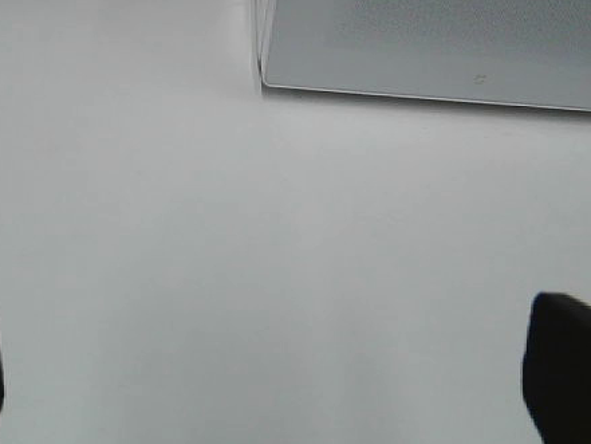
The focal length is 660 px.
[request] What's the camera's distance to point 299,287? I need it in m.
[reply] Close to 0.430 m.
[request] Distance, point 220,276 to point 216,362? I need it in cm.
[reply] About 5.8 cm apart.
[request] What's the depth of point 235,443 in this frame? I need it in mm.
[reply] Close to 366 mm.
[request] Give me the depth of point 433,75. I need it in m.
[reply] About 0.520 m.
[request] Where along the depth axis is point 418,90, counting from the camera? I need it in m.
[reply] The depth is 0.532 m.
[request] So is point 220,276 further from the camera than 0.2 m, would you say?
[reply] Yes.
